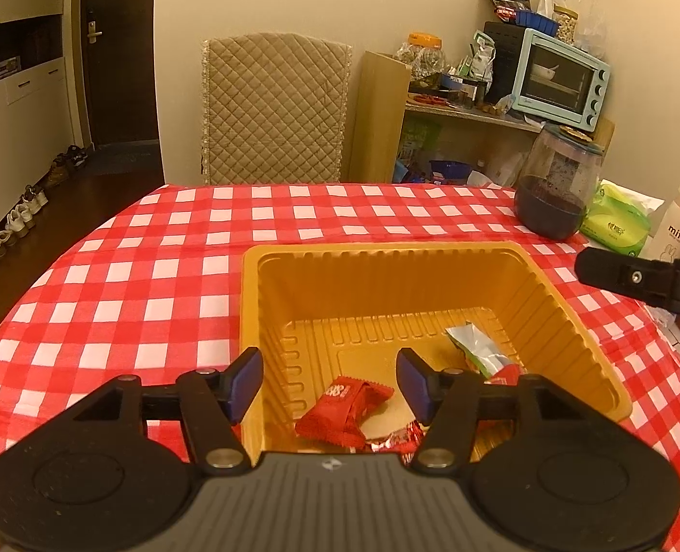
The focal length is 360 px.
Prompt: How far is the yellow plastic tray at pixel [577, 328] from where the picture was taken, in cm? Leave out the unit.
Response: 25.3

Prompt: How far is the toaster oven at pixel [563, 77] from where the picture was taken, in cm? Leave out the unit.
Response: 95.0

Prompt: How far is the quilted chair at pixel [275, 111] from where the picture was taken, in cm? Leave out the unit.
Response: 95.1

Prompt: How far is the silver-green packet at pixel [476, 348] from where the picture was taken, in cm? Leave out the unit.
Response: 28.0

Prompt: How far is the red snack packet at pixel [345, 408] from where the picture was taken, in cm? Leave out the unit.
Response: 22.5

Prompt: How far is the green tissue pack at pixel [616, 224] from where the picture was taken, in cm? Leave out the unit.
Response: 49.0

